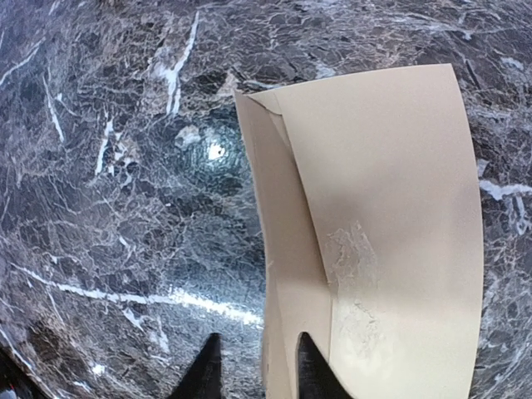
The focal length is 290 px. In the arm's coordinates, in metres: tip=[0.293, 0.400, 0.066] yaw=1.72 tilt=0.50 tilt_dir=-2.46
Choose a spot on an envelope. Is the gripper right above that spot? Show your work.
Envelope: pixel (361, 157)
Where the gripper would land: (284, 300)
Error right in the image ≈ 0.038 m
Error up in the image ≈ 0.071 m
Image right, in the arm's axes = (cos(yaw), sin(yaw)) = (cos(1.72), sin(1.72)) = (-0.149, 0.989)
Image up, in the arm's axes = (-sin(yaw), cos(yaw)) = (-0.989, -0.149)
Move = error right · image right + error up · image up = 0.038 · (-0.149, 0.989) + 0.071 · (-0.989, -0.149) = (-0.076, 0.027) m
Target = tip + move = (0.293, 0.400) + (-0.076, 0.027) = (0.217, 0.427) m
Distance to move = √((-0.076)² + 0.027²) = 0.081 m
Lined up (within 0.02 m)? 0.081 ≥ 0.02, so no
